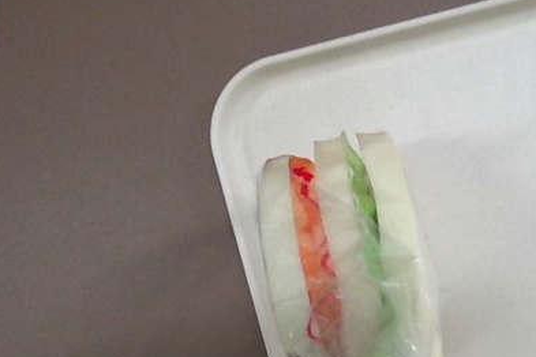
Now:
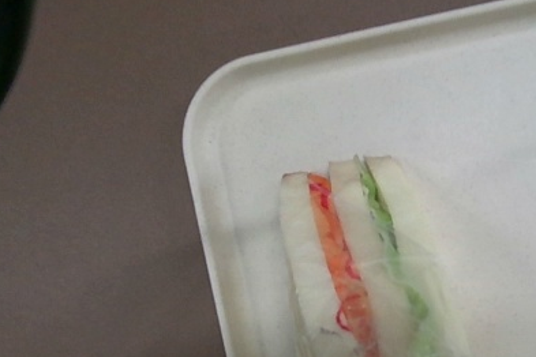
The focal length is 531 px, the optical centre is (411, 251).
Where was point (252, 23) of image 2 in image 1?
[268, 25]
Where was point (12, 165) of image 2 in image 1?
[49, 168]
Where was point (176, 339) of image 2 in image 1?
[213, 323]
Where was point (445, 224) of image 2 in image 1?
[456, 206]
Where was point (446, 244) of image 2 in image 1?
[458, 225]
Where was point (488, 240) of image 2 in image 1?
[497, 219]
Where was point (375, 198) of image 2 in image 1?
moved
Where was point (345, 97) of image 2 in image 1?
[359, 92]
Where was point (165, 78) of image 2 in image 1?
[188, 79]
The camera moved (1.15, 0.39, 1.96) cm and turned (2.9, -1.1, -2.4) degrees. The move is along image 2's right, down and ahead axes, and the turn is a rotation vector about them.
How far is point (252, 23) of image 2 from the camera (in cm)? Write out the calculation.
Same point in image 1: (268, 25)
Lens distortion: small
Corrected for the turn = (268, 25) rotated by (-2.9, 1.1, 2.4) degrees = (290, 52)
Disparity in x = 290 - 252 = 38 px
Pixels from centre = 290 - 411 = -121 px
Depth = (focal length * move right - pixels from centre * move ahead) / disparity = (531 * 1.15 - (-121) * 1.96) / 38 = (610.65 - (-237.16)) / 38 = 847.81 / 38 = 22.3 cm
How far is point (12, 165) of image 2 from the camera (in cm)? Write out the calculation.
Same point in image 1: (49, 168)
Lens distortion: small
Corrected for the turn = (49, 168) rotated by (-2.9, 1.1, 2.4) degrees = (69, 182)
Disparity in x = 69 - 12 = 57 px
Pixels from centre = 69 - 411 = -342 px
Depth = (focal length * move right - pixels from centre * move ahead) / disparity = (531 * 1.15 - (-342) * 1.96) / 57 = (610.65 - (-670.32)) / 57 = 1280.97 / 57 = 22.5 cm
